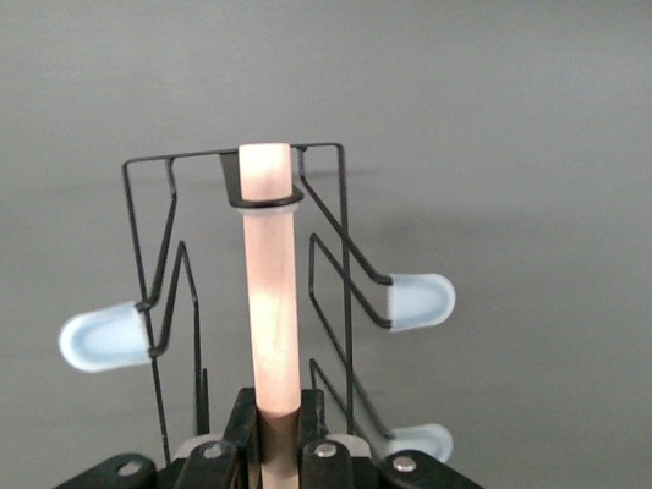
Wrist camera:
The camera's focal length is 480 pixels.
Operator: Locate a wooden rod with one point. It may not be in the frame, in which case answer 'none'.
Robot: (269, 291)
